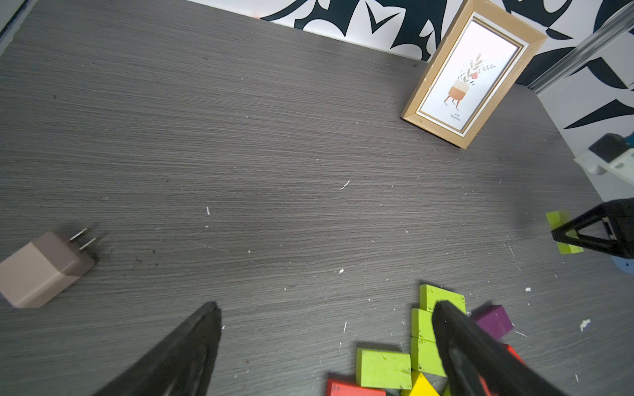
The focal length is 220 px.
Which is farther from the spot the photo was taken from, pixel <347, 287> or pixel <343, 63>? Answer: Pixel <343, 63> lies farther out.
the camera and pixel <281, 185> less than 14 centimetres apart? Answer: no
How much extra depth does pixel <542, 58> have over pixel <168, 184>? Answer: About 33.8 centimetres further away.
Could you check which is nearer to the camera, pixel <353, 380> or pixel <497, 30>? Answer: Pixel <353, 380> is nearer.
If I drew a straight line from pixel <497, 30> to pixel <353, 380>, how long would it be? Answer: Somewhere around 49.8 centimetres.
